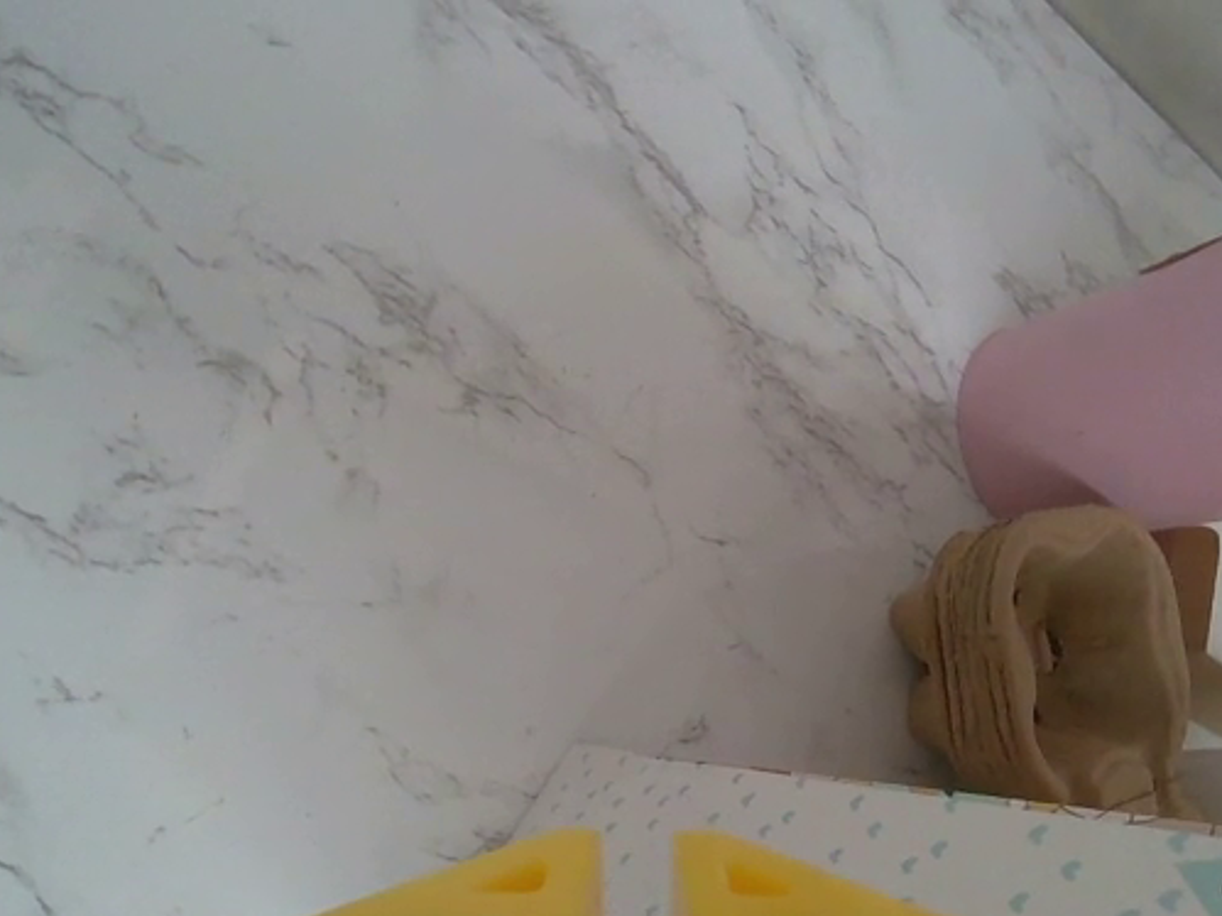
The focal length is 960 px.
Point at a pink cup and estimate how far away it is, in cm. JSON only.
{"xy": [1191, 395], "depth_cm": 33.8}
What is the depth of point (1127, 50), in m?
0.529
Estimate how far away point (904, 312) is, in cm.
42.0
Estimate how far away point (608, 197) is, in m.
0.352
